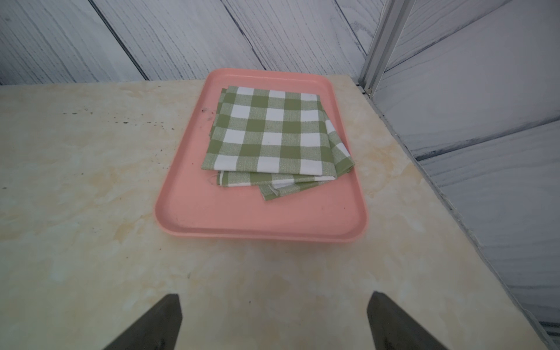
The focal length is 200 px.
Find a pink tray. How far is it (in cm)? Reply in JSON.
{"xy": [199, 209], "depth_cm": 20.8}
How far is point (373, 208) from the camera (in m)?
0.22
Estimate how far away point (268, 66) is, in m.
0.37
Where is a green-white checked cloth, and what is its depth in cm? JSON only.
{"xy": [281, 124], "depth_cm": 26.8}
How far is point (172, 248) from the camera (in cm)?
18.7
